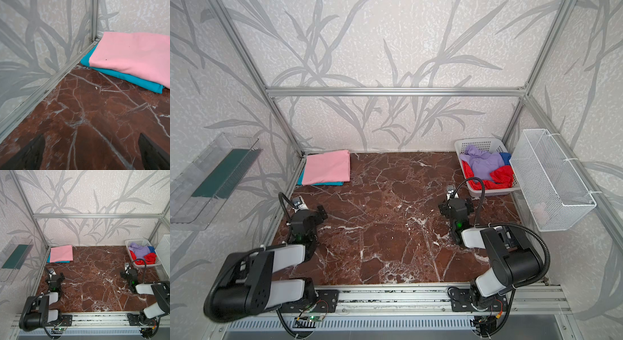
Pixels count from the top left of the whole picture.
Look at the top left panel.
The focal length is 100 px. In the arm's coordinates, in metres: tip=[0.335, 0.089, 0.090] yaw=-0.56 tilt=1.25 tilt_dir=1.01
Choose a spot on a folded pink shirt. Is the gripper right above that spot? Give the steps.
Folded pink shirt: at (135, 59)
Going straight down, the gripper lands at: (89, 158)
Error right in the image ≈ 0.118 m
Error up in the image ≈ 0.188 m
Image right, in the arm's axes = (cos(yaw), sin(yaw)) = (cos(-0.56), sin(-0.56)) = (0.847, -0.531)
Image up, in the arm's axes = (-sin(yaw), cos(yaw)) = (0.531, 0.847)
Move = error right · image right + error up · image up = 0.118 · (0.847, -0.531) + 0.188 · (0.531, 0.847) = (0.200, 0.097) m
New position = tip + move = (0.335, 0.089) + (0.200, 0.097) = (0.535, 0.186) m
Length of the move = √(0.200² + 0.097²) = 0.222 m
Lined up (within 0.02 m)? 0.222 ≥ 0.02, so no
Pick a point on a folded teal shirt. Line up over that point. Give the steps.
Folded teal shirt: at (129, 77)
Going straight down, the gripper lands at: (89, 158)
Error right in the image ≈ 0.105 m
Error up in the image ≈ 0.160 m
Image right, in the arm's axes = (cos(yaw), sin(yaw)) = (cos(-0.56), sin(-0.56)) = (0.847, -0.531)
Image up, in the arm's axes = (-sin(yaw), cos(yaw)) = (0.531, 0.847)
Move = error right · image right + error up · image up = 0.105 · (0.847, -0.531) + 0.160 · (0.531, 0.847) = (0.174, 0.080) m
New position = tip + move = (0.335, 0.089) + (0.174, 0.080) = (0.509, 0.169) m
Length of the move = √(0.174² + 0.080²) = 0.192 m
Already lined up (within 0.02 m)? 0.192 ≥ 0.02, so no
